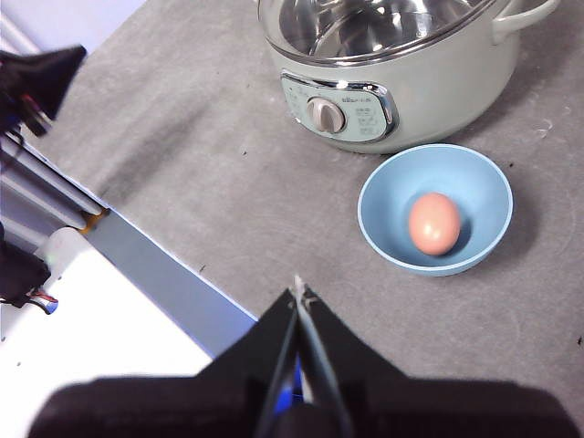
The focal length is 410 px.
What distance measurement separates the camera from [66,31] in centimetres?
127.8

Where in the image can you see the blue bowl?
(388, 212)

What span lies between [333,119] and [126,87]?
0.449 metres

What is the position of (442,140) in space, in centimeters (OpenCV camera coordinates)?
(14.9, -8.1, 43.2)

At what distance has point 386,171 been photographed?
37.4 centimetres

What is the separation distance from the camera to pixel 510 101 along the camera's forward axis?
42.8cm

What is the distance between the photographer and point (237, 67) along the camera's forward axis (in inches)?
24.09

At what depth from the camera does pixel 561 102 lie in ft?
1.339

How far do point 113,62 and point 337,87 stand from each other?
21.62 inches

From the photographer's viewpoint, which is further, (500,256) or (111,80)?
(111,80)

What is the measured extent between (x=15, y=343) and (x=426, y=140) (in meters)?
0.511

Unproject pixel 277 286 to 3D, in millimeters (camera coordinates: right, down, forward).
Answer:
(-21, 69, 406)

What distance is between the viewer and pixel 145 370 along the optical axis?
0.411 metres

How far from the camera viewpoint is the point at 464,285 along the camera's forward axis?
35.0 centimetres

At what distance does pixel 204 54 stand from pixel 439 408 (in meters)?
0.687

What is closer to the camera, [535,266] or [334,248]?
[535,266]

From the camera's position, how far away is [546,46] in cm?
44.8
